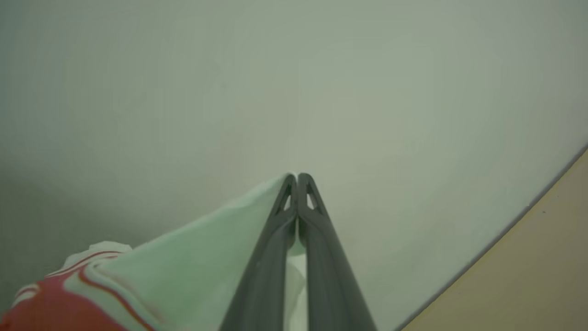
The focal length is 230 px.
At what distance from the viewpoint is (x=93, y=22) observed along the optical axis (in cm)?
30.3

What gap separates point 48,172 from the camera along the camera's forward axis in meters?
0.352

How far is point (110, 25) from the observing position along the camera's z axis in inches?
12.38

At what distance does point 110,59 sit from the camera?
33.0cm

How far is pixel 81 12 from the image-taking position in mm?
293

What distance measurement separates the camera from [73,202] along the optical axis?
0.386 meters

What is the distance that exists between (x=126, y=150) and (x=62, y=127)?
0.095m

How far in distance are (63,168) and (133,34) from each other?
0.254 meters

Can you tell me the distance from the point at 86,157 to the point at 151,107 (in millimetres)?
141

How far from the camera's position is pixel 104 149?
14.73 inches

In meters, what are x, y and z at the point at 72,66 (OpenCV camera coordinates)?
(-0.333, -0.165, 0.314)

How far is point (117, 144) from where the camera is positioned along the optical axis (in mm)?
380

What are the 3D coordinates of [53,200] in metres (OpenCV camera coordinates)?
(-0.426, 0.044, 0.371)

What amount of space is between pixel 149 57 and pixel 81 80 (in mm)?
107

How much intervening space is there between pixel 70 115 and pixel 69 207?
17.0 centimetres

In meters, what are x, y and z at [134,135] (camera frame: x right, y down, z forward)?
(-0.282, -0.071, 0.385)

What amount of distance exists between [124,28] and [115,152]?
0.202m

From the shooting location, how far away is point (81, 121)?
345mm
